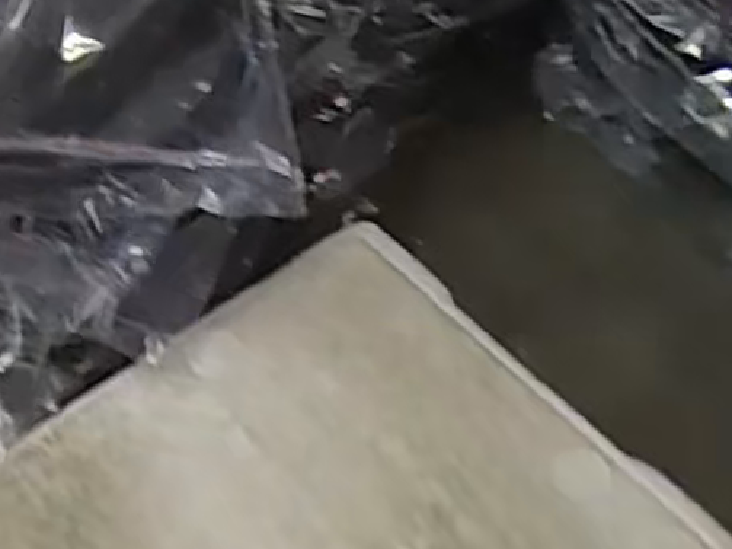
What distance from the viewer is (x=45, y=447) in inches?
21.81

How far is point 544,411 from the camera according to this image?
0.57 m

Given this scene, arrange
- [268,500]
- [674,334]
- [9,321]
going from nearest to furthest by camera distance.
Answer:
1. [268,500]
2. [9,321]
3. [674,334]

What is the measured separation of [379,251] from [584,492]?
17.7cm

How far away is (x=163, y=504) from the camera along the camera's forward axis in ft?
1.75

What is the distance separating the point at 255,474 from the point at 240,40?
0.23 metres

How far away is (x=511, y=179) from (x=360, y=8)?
15.5 centimetres

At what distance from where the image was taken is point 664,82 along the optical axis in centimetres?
71.1

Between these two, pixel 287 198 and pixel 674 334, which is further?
pixel 674 334

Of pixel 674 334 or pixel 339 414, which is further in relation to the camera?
pixel 674 334

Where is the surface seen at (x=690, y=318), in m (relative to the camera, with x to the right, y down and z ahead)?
(0.199, 0.027, 0.691)

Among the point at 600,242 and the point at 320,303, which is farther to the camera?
the point at 600,242

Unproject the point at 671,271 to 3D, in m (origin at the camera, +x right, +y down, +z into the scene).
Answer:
(0.189, -0.002, 0.693)

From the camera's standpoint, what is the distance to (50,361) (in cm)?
61.4

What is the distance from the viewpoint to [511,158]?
759mm

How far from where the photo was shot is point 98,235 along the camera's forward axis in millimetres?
552

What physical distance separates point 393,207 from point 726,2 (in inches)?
9.29

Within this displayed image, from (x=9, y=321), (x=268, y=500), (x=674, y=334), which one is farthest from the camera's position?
(x=674, y=334)

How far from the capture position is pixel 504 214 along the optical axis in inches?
28.48

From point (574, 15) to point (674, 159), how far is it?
0.382ft

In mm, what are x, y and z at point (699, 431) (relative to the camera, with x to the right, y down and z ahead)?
(201, 94, 682)

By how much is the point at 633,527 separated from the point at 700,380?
175 mm

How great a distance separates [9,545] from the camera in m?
0.52
